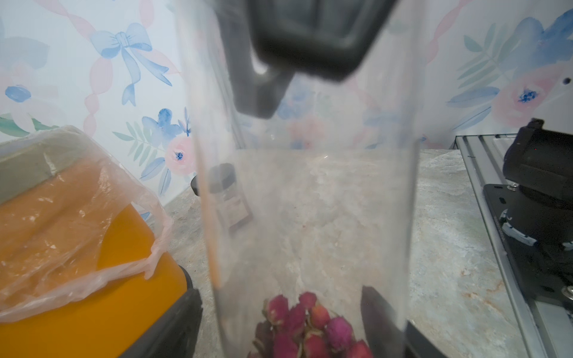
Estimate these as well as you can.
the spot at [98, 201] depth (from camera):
7.8 inches.
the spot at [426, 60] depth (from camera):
18.2 inches.
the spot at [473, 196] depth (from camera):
14.0 inches.
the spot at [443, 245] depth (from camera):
11.7 inches.
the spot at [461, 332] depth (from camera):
8.5 inches.
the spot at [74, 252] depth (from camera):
6.8 inches.
